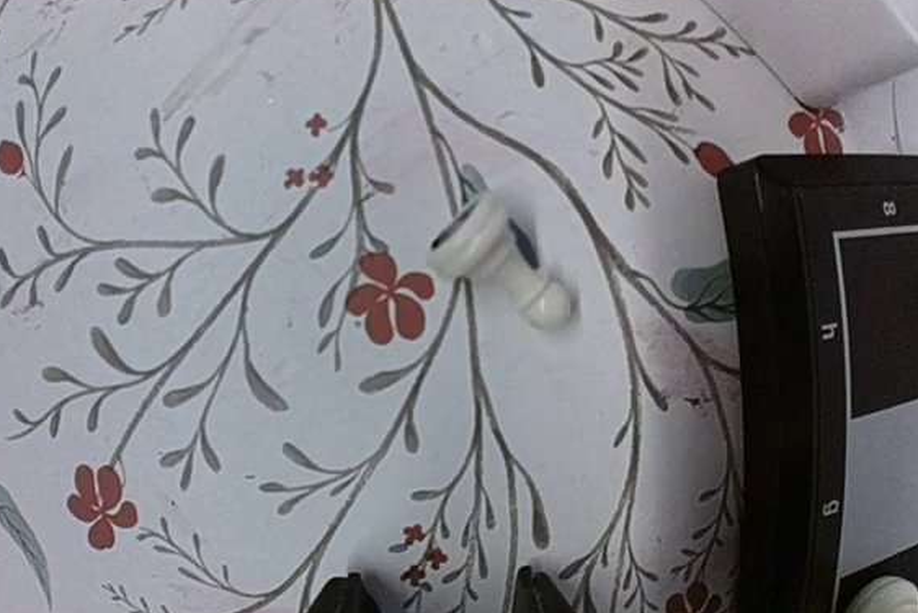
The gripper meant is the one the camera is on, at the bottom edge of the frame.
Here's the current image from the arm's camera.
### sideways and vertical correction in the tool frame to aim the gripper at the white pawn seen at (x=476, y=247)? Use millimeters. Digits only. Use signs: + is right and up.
7, 57

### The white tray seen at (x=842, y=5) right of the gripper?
yes

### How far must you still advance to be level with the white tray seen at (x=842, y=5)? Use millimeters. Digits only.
17

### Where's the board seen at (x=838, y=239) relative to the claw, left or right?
right

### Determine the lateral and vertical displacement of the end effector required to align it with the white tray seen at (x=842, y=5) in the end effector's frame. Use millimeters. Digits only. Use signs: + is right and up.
67, 105

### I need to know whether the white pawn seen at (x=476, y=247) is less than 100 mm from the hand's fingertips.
yes

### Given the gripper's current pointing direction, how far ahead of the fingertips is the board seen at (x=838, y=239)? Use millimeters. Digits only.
12

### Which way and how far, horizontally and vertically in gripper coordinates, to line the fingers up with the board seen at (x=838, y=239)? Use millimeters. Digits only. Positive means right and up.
69, 66

